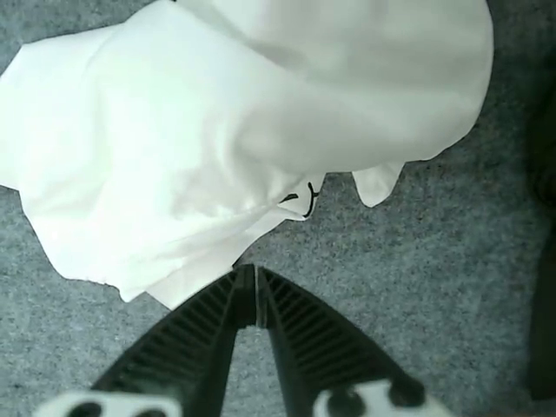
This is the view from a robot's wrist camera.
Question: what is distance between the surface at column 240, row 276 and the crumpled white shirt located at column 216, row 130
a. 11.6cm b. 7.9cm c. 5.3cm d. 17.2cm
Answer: c. 5.3cm

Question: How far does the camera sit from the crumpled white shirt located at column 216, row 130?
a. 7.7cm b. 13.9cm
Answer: b. 13.9cm

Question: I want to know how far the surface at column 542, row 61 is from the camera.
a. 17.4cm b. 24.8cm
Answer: a. 17.4cm

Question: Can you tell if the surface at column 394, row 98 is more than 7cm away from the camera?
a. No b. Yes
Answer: b. Yes

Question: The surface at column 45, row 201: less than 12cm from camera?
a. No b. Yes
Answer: a. No

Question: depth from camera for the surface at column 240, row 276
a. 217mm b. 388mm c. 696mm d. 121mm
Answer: d. 121mm

